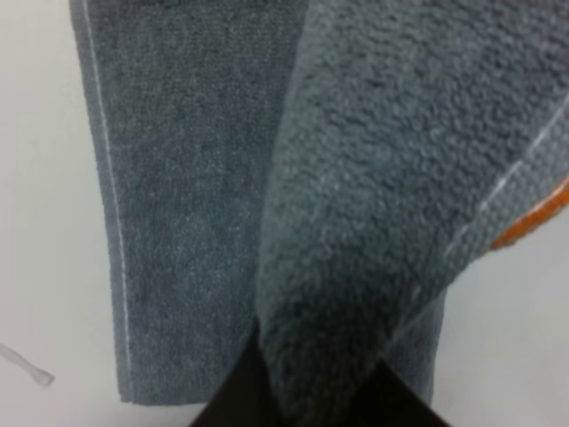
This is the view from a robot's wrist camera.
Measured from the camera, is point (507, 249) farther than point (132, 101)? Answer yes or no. yes
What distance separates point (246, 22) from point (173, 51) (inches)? 1.1 in
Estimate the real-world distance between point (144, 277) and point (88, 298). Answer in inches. 1.0 in
